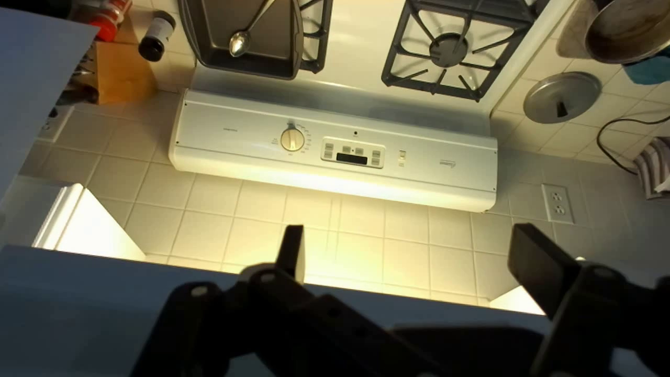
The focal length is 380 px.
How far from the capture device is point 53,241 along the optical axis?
520mm

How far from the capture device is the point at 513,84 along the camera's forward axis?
918mm

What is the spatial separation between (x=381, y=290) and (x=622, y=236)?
70.8 cm

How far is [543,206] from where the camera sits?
1.056 meters

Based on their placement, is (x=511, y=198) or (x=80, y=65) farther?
(x=511, y=198)

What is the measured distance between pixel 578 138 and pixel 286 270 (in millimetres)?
1178

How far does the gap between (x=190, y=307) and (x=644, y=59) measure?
3.219ft

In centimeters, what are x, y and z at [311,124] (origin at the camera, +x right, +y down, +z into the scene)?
(-6.1, -15.5, 89.8)

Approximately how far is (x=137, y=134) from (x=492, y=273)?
37.24 inches

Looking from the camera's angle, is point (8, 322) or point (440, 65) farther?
point (440, 65)

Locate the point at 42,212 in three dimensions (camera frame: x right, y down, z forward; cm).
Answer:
(-39.7, 2.9, 51.7)

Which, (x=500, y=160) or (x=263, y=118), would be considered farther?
(x=500, y=160)

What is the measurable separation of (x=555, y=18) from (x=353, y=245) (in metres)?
0.633

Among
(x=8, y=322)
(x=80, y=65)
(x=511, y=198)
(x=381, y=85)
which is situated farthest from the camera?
(x=511, y=198)

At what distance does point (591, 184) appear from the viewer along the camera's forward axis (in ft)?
3.668

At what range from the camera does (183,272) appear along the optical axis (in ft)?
1.135

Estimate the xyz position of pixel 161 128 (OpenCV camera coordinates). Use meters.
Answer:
(-0.450, -0.160, 0.982)

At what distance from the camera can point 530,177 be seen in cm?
109.4

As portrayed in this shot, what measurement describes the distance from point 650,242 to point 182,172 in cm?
125.6

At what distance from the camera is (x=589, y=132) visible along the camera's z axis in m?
1.041

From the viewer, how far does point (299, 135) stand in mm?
887

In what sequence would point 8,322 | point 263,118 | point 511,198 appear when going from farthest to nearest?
point 511,198
point 263,118
point 8,322

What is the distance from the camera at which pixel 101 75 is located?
0.757 m
